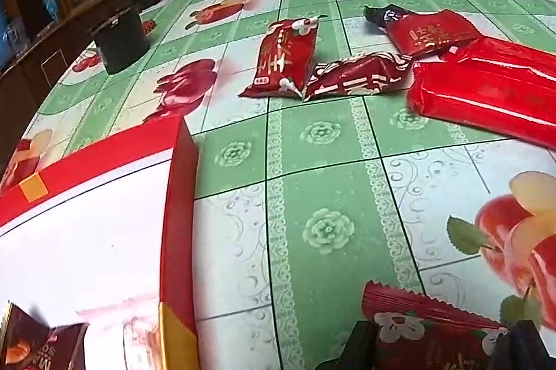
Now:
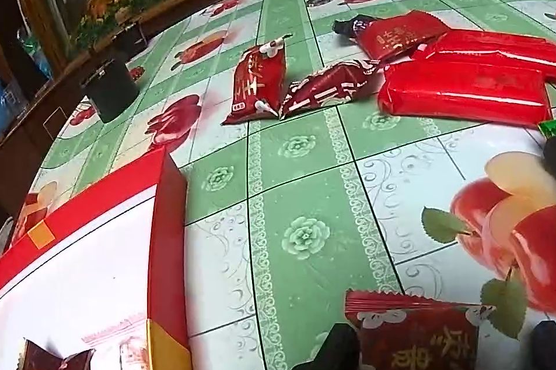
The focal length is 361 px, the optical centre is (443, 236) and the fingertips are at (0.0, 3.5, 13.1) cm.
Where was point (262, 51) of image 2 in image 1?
[294, 27]
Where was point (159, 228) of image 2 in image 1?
[172, 201]
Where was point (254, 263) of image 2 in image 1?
[271, 250]
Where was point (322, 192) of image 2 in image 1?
[346, 185]
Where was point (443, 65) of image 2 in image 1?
[475, 73]
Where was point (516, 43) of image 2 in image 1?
[545, 62]
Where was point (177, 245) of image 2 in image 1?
[186, 220]
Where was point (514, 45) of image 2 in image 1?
[542, 63]
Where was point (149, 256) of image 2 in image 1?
[163, 231]
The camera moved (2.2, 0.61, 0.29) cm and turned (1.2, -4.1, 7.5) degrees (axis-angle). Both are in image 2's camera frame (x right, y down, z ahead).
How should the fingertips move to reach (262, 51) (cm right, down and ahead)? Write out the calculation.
In image 1: (294, 27)
Lens distortion: too large to triangulate
Depth by eye ≈ 19.0 cm
Right of the camera ≈ -11.8 cm
Down from the camera ≈ -12.0 cm
Offset = (right, down, depth) − fingertips = (-11.8, -12.0, 19.0) − (0.0, 3.5, 13.1) = (-11.8, -15.5, 5.9) cm
Would the fingertips close on that exact spot? no
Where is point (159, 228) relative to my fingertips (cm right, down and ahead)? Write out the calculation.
In image 1: (172, 201)
Lens distortion: too large to triangulate
Depth by eye ≈ 12.7 cm
Right of the camera ≈ -13.0 cm
Down from the camera ≈ -0.4 cm
Offset = (right, down, depth) − fingertips = (-13.0, -0.4, 12.7) − (0.0, 3.5, 13.1) = (-13.0, -3.9, -0.4) cm
Would the fingertips close on that exact spot? no
